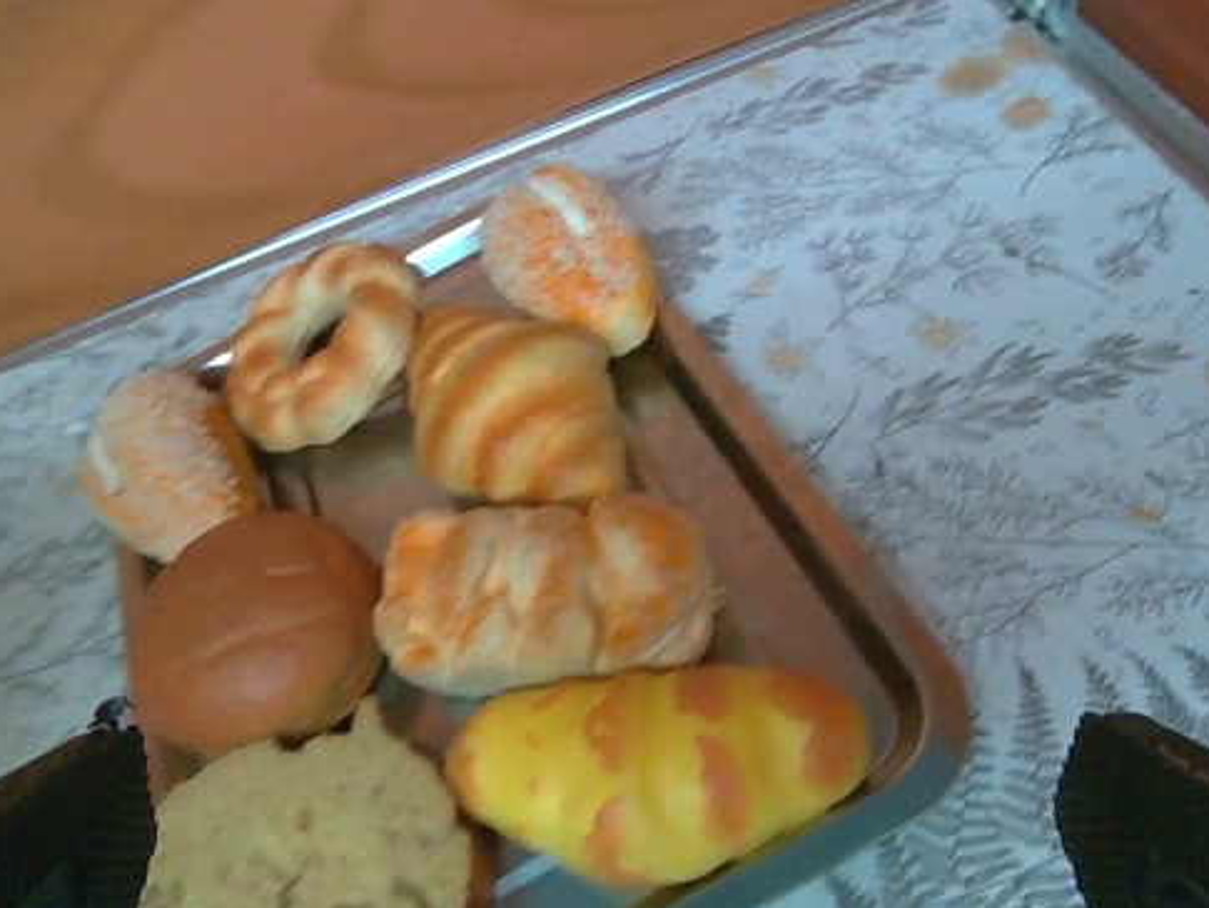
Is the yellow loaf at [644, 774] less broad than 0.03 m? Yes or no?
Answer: no
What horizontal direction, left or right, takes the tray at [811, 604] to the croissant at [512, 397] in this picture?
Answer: left
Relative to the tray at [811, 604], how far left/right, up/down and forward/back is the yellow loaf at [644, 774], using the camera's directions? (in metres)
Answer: 0.058 left, 0.036 down, 0.058 back
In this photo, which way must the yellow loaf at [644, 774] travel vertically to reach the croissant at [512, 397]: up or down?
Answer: up
